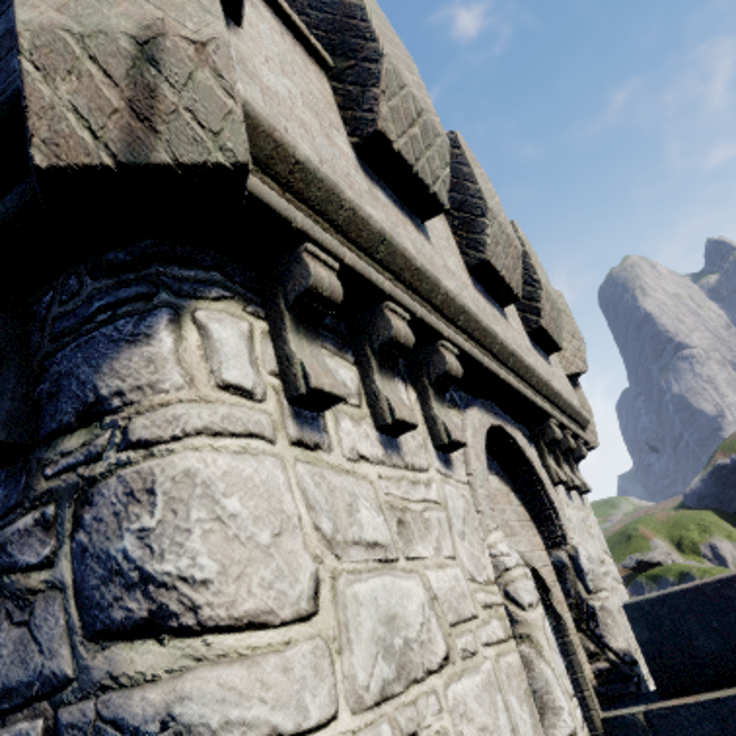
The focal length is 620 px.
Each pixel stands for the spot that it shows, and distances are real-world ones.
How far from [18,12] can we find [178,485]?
6.86 ft

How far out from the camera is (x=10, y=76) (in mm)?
2884

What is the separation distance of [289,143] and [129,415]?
168 cm

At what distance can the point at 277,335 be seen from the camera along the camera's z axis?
341 cm

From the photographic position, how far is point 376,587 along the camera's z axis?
327 cm

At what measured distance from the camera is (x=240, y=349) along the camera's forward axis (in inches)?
123

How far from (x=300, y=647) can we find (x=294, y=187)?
2361mm

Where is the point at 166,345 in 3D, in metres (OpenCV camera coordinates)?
(-0.92, -0.10, 2.84)

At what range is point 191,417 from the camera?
8.94ft

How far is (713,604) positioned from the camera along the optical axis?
626cm

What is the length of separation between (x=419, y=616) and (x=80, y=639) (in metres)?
1.81

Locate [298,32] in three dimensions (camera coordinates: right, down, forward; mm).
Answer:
(-518, -2502, 4658)

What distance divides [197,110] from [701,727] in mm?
6809

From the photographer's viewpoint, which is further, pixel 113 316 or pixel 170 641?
pixel 113 316

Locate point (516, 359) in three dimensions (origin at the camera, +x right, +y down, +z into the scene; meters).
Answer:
(1.72, -0.10, 7.22)

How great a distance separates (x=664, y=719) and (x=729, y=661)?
0.85m

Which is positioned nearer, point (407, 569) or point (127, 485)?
point (127, 485)

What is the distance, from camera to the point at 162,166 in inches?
106

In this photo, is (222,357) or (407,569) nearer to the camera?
(222,357)

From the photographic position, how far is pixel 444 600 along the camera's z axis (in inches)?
155

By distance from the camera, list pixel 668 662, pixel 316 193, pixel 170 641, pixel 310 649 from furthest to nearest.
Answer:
pixel 668 662
pixel 316 193
pixel 310 649
pixel 170 641

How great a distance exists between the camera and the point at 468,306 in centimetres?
577

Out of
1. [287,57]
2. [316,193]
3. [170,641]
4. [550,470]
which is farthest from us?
[550,470]
